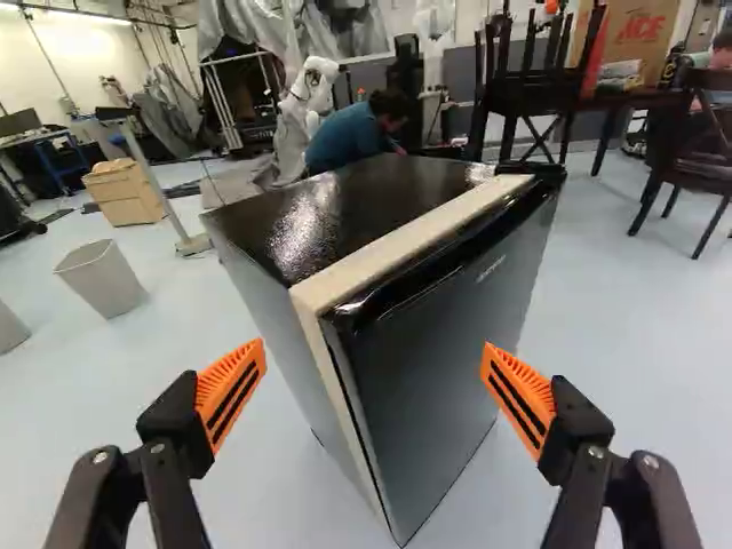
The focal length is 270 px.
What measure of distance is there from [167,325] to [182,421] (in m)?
1.719

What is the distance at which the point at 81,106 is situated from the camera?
4.844m

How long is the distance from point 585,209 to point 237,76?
5144 mm

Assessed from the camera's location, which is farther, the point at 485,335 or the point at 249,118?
the point at 249,118

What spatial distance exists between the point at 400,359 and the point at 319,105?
236.9 centimetres

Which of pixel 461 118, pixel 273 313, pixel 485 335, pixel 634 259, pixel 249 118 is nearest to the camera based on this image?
pixel 273 313

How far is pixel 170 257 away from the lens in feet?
6.903

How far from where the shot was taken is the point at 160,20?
5275mm

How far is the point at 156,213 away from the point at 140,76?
5.272m

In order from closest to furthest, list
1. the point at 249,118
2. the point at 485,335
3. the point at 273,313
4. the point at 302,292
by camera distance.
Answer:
1. the point at 302,292
2. the point at 273,313
3. the point at 485,335
4. the point at 249,118

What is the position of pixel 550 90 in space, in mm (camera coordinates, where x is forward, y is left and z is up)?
(1633, -1050, 1193)

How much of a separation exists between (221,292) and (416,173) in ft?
5.077

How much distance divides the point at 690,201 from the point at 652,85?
891 millimetres

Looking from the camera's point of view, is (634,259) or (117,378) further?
(634,259)

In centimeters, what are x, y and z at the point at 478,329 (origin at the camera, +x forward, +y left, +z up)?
(41.6, -15.3, -6.6)

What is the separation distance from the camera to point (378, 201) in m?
0.416

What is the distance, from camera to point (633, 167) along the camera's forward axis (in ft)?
8.572

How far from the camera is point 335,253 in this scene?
0.996 ft

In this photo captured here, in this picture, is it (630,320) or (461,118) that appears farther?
(461,118)

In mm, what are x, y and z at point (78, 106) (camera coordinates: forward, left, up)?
(4808, 5607, 3365)

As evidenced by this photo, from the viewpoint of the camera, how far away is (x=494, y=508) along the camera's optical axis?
2.291 feet

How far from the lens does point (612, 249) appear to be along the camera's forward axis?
62.75 inches

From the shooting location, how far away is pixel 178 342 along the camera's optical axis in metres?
1.335
